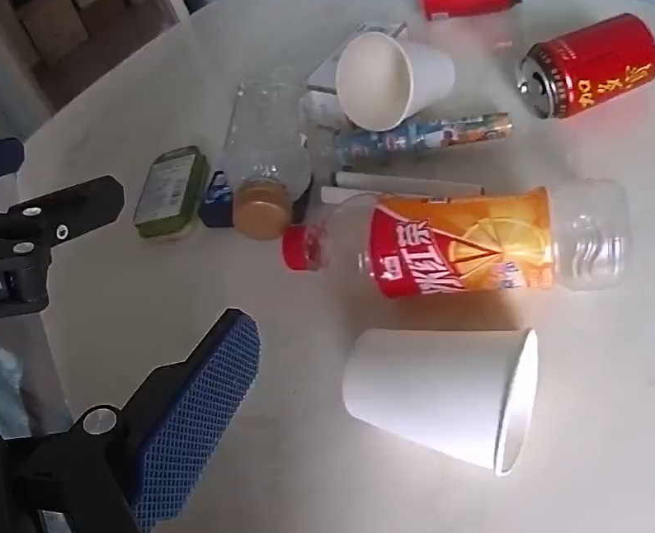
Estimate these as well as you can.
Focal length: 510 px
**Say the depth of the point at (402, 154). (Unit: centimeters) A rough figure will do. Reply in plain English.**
Roughly 39cm from the viewpoint.

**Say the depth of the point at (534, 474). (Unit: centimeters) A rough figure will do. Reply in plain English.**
Roughly 24cm from the viewpoint.

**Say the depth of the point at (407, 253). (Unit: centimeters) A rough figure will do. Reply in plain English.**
Roughly 27cm from the viewpoint.

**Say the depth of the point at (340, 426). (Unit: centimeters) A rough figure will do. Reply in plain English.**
Roughly 29cm from the viewpoint.

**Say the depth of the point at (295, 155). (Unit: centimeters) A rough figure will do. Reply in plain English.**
Roughly 33cm from the viewpoint.

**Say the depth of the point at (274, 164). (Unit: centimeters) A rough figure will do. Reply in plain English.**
Roughly 33cm from the viewpoint.

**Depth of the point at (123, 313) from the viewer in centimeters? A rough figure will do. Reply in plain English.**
Somewhere near 40cm.

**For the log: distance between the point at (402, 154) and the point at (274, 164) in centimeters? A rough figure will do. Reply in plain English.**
11cm or so.

